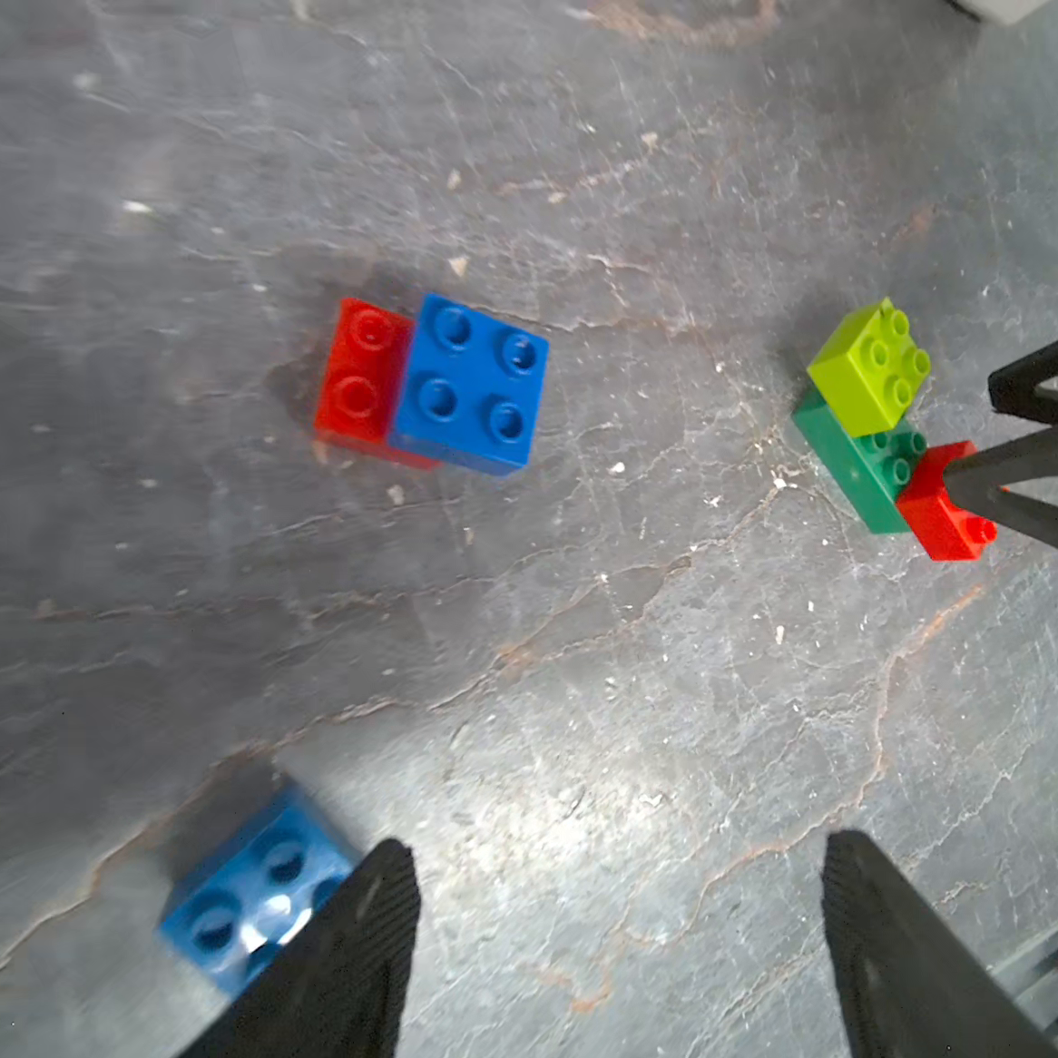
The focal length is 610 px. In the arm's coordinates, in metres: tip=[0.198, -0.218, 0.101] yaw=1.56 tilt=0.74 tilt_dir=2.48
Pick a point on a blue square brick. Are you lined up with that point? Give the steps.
Blue square brick: at (252, 896)
Spot straight below the gripper: (463, 747)
Error right in the image: about -0.051 m
Error up in the image: about -0.020 m
Image right, in the arm's axes = (cos(yaw), sin(yaw)) = (cos(1.56), sin(1.56)) = (0.011, 1.000)
Image up, in the arm's axes = (-sin(yaw), cos(yaw)) = (-1.000, 0.011)
Move = error right * image right + error up * image up = -0.051 * (0.011, 1.000) + (-0.020) * (-1.000, 0.011) = (0.019, -0.051) m
New position = tip + move = (0.198, -0.218) + (0.019, -0.051) = (0.217, -0.269) m
Length of the move = sqrt(0.019^2 + (-0.051)^2) = 0.054 m
Lined up (within 0.02 m)? 0.054 >= 0.02, so no
